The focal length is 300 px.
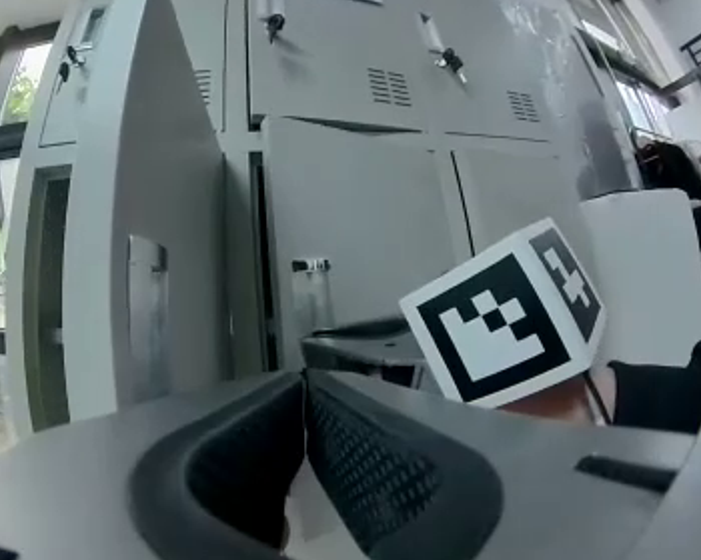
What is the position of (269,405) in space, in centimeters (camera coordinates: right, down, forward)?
(-2.5, 4.1, 9.4)

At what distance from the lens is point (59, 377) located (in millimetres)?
301

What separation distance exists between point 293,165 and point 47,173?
34.0 centimetres

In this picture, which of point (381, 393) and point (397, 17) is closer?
point (381, 393)

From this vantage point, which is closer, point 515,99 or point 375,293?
point 375,293

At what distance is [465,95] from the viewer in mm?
456

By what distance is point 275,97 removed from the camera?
1.072 feet

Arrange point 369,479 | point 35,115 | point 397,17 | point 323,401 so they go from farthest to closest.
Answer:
1. point 397,17
2. point 35,115
3. point 323,401
4. point 369,479

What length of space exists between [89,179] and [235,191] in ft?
0.89

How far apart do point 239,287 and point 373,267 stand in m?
0.16

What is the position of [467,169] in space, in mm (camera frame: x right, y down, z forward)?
(183, -164, 437)

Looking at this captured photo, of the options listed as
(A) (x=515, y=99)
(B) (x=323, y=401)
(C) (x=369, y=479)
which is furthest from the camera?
(A) (x=515, y=99)

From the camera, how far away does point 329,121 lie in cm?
35.9

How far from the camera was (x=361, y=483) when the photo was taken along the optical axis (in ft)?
0.28

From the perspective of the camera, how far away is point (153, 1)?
0.298 feet

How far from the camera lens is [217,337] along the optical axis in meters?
0.25

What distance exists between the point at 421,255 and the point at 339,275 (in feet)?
0.39

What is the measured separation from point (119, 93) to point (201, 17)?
0.43 meters

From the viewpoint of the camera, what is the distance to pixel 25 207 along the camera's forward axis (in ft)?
0.81

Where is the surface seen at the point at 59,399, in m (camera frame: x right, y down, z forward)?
(-0.377, 0.182, 0.295)

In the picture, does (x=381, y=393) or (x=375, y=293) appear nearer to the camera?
(x=381, y=393)

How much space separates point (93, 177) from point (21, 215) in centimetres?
36.4

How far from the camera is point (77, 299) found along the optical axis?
0.256 feet
